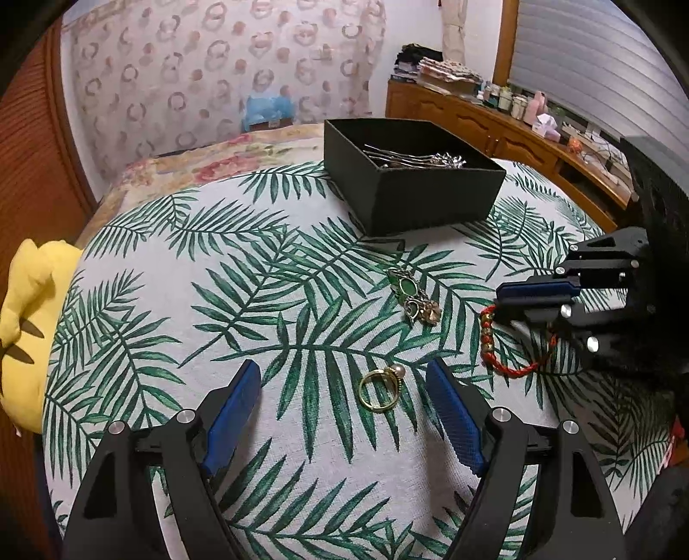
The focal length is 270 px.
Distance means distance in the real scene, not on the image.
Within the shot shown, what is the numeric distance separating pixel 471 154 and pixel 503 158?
1279 mm

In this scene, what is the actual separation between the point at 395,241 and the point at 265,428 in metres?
0.15

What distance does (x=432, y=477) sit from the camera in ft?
0.32

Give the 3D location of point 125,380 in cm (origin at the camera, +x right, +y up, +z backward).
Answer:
(-13.4, -5.3, -11.4)

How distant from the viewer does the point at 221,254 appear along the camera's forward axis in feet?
0.59

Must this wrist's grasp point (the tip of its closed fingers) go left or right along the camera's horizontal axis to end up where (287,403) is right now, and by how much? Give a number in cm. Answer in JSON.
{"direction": "left", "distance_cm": 2.8}

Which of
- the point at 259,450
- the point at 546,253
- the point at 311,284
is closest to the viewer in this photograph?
the point at 259,450

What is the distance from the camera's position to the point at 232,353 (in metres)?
0.13

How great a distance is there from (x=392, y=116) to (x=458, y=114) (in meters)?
0.78

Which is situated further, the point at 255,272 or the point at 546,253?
the point at 546,253

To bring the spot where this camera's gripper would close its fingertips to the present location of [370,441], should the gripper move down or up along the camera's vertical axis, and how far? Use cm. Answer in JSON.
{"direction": "down", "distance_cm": 3.5}

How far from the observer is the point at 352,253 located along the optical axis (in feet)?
0.61

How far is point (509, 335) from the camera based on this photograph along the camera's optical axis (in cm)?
14.9

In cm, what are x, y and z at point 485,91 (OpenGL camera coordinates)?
(97.0, 138.7, -122.3)

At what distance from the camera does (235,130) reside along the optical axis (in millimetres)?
1569

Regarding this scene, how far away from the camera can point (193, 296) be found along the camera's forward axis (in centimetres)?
15.6

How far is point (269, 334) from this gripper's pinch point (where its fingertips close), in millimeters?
45

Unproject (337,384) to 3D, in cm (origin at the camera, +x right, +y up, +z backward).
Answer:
(-0.3, -4.6, -12.8)

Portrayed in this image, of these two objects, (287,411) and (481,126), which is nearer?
(287,411)

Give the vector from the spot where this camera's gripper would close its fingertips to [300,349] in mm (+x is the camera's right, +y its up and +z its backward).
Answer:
(-23, 5, -8)

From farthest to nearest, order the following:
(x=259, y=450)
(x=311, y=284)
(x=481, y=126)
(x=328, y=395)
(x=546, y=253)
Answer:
(x=481, y=126)
(x=546, y=253)
(x=311, y=284)
(x=328, y=395)
(x=259, y=450)

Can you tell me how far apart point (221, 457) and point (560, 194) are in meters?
0.52

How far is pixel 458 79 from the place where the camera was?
3.653ft

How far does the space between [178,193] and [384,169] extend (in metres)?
0.23

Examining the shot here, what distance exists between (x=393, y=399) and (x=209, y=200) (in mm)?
237

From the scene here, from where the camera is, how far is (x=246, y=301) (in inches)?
6.12

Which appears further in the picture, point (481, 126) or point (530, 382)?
point (481, 126)
